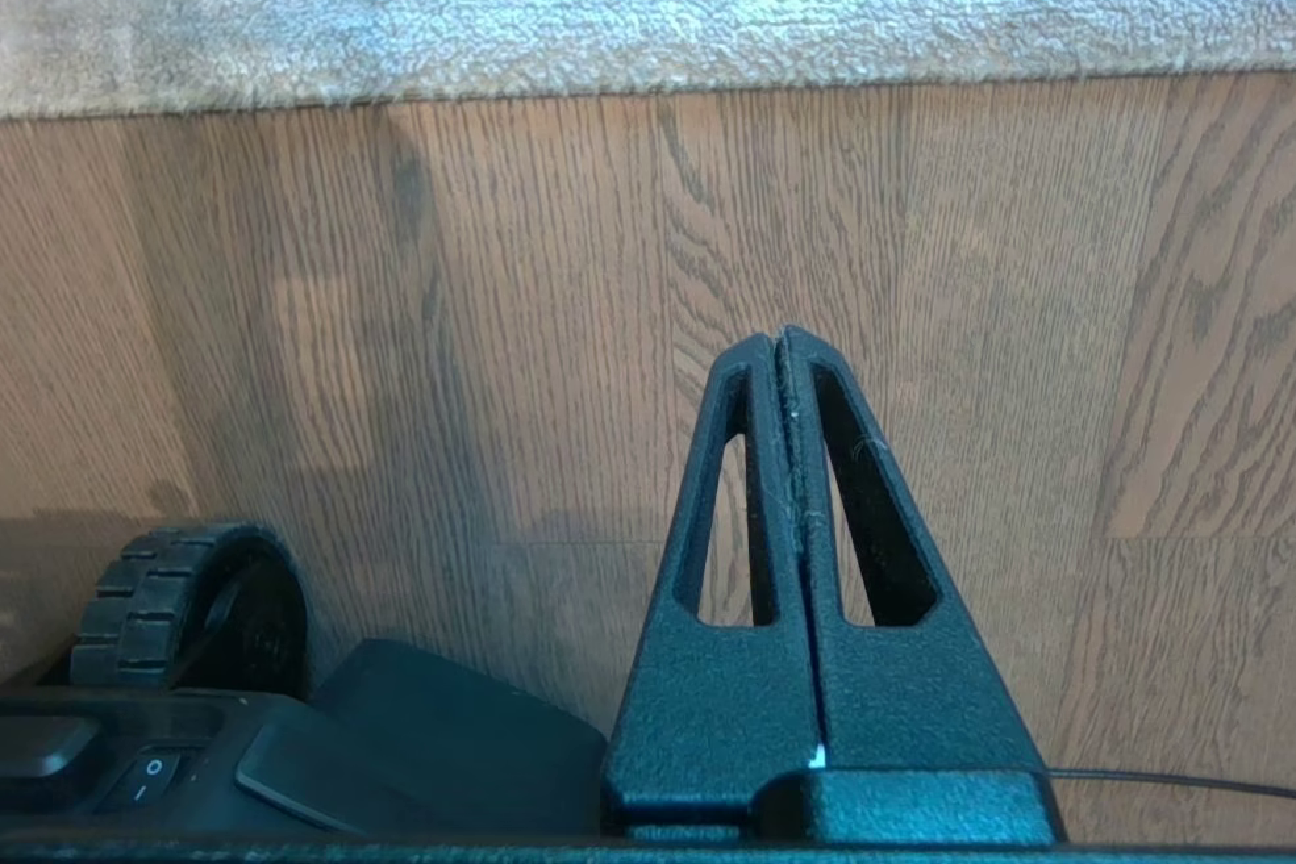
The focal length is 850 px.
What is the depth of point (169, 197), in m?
0.459
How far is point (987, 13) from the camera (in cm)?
39.4
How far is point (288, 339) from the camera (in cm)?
49.1
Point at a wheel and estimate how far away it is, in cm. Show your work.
Location: (194, 622)
Opposite edges: (91, 601), (304, 610)
Size in the image = √((304 - 91)² + (610 - 601)²) = 213 px
True size ≈ 11.8 cm
Depth = focal length · true size / size in the image = 850 · 11.8 / 213 = 47.1 cm
